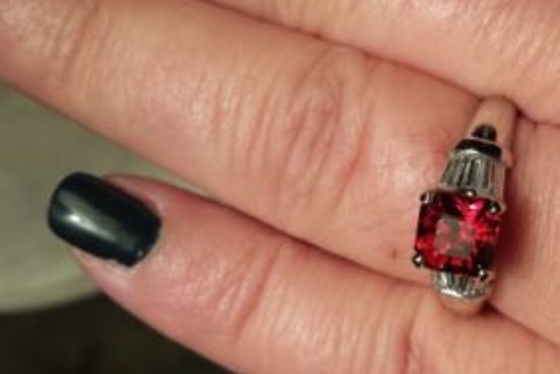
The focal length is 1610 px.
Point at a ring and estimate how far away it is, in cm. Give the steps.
Pixel: (467, 211)
Edges: (447, 307), (493, 98)
Apparent size = √((493 - 447)² + (307 - 98)²) = 214 px
Physical size ≈ 2.0 cm
Distance = focal length · physical size / apparent size = 1610 · 2.0 / 214 = 15.0 cm
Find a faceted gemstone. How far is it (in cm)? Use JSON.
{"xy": [457, 233], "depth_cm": 15.1}
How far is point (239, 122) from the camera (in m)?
0.165
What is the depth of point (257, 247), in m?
0.168
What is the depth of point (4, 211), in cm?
19.5
